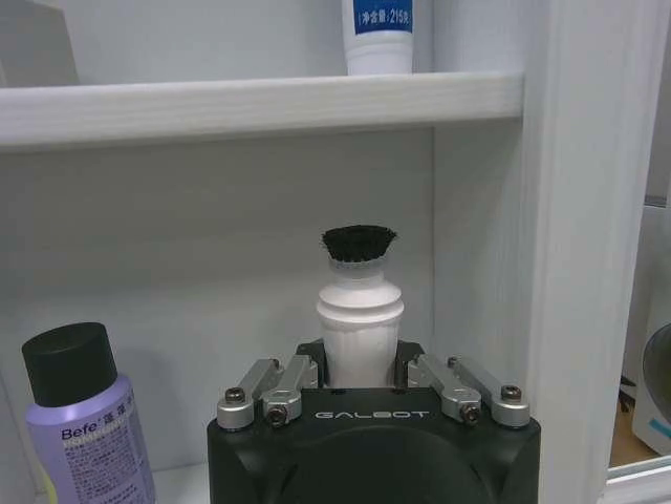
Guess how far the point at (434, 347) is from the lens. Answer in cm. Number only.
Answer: 29.0
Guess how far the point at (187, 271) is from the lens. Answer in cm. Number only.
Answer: 24.7
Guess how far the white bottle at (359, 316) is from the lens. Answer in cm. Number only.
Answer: 17.8
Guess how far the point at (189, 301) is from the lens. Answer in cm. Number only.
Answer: 25.1
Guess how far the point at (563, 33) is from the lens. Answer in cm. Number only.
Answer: 14.3
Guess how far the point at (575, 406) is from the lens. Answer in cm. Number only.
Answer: 18.2
